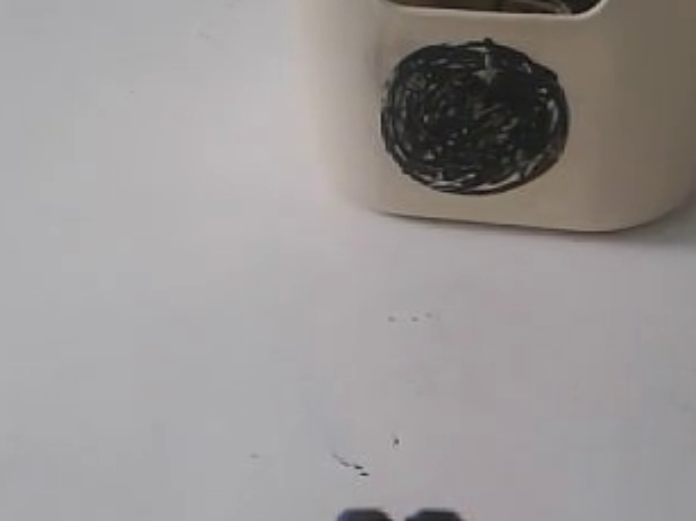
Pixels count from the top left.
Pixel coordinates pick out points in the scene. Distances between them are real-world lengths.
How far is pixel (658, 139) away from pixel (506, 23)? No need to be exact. 7 cm.
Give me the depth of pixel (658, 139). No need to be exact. 39 cm.
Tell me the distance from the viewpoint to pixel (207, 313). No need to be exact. 40 cm.
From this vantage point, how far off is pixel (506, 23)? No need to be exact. 37 cm.
